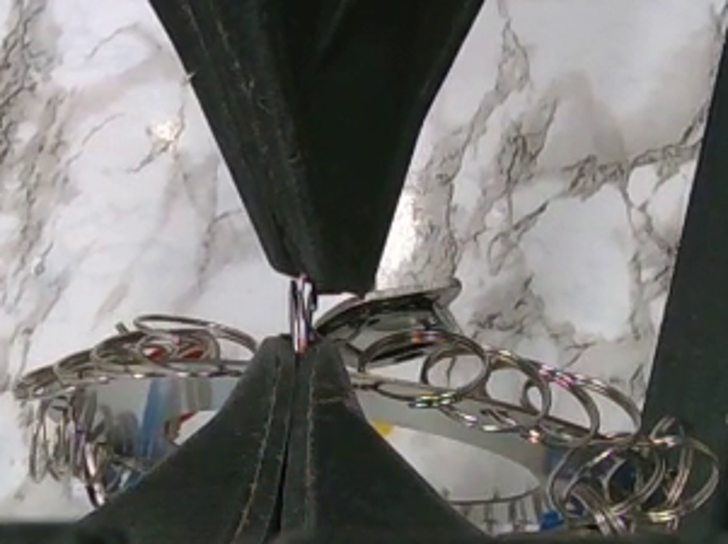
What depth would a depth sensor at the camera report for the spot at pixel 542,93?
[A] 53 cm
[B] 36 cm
B
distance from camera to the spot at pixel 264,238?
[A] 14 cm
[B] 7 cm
A
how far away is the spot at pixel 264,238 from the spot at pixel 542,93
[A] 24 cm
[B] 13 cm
A
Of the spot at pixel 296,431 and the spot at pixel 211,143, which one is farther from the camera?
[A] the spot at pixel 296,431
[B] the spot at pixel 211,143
B
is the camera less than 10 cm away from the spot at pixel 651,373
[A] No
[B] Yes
A
